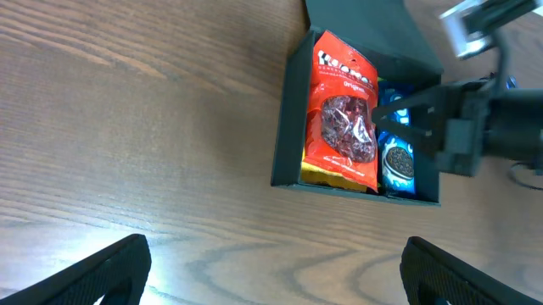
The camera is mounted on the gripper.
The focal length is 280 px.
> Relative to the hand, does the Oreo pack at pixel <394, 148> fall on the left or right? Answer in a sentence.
Relative to the gripper, the Oreo pack at pixel <394, 148> is on the right.
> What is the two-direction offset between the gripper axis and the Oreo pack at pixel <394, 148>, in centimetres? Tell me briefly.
You'd move 16 cm right and 9 cm down.
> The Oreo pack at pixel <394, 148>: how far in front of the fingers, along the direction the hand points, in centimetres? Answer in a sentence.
Only counting the approach direction, the Oreo pack at pixel <394, 148> is forward of the fingertip plane by 27 cm.
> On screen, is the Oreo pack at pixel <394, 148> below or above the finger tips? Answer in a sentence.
In the picture, the Oreo pack at pixel <394, 148> is above the finger tips.
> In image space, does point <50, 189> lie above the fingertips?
Yes.
